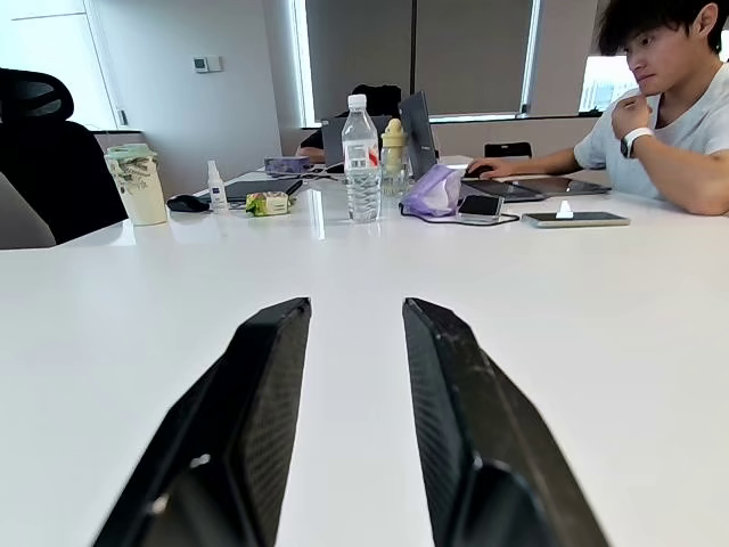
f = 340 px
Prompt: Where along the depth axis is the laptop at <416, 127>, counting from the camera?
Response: Around 86.6 centimeters.

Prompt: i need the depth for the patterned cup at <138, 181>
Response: Around 66.4 centimeters.

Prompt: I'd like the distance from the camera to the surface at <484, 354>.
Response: Around 6.7 centimeters.

